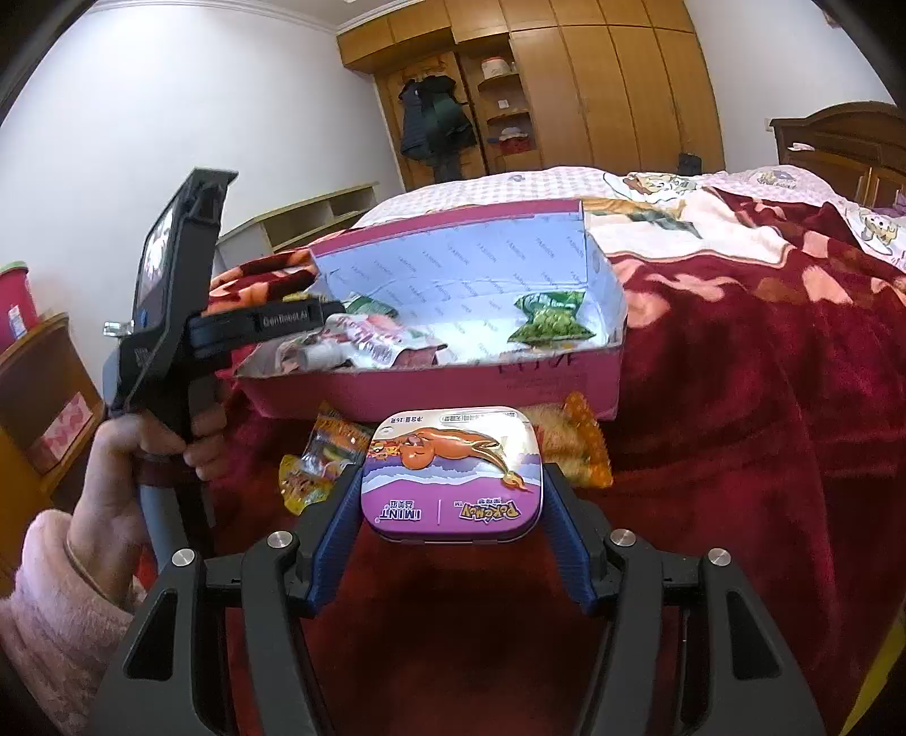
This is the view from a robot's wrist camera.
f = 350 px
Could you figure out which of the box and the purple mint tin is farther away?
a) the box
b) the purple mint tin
a)
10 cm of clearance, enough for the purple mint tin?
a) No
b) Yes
b)
